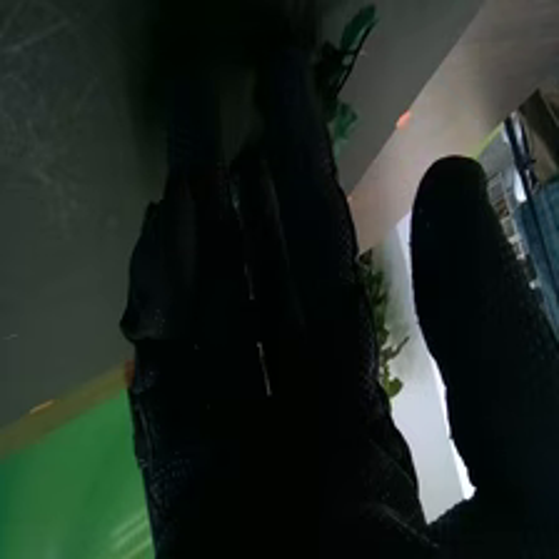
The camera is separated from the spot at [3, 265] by 0.134 meters.
